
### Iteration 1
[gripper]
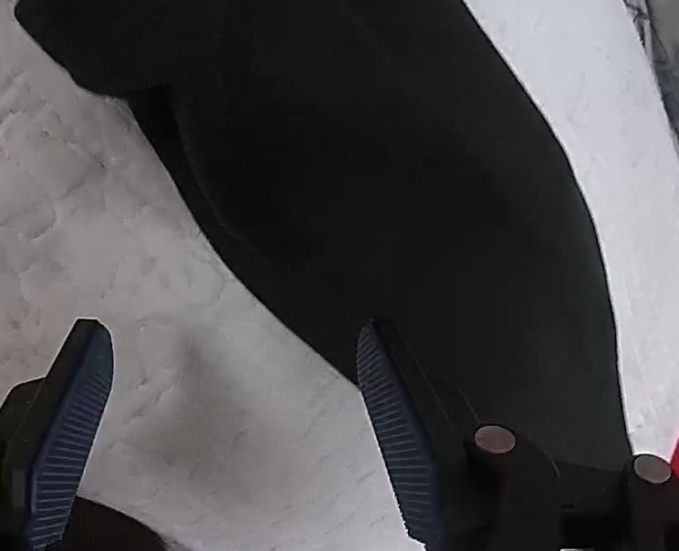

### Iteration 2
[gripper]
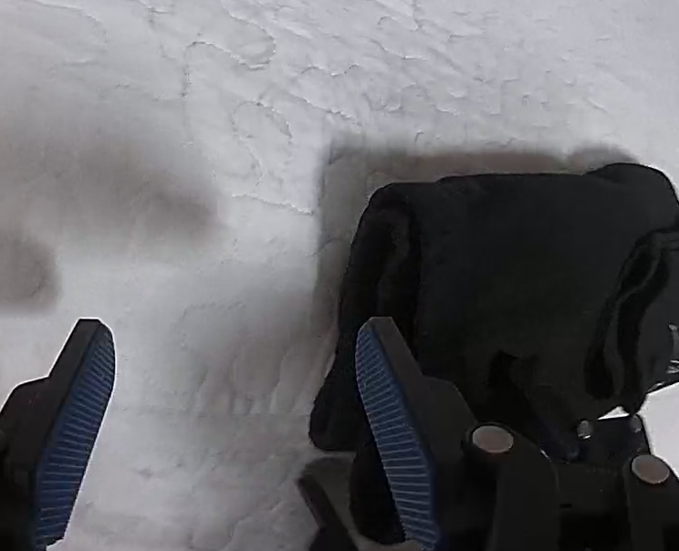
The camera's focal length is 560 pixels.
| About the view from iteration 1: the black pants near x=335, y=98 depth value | 6.4 inches |
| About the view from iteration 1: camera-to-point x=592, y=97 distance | 13.7 inches |
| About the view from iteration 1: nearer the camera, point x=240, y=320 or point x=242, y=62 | point x=242, y=62 |
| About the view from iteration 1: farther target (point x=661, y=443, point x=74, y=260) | point x=661, y=443 |
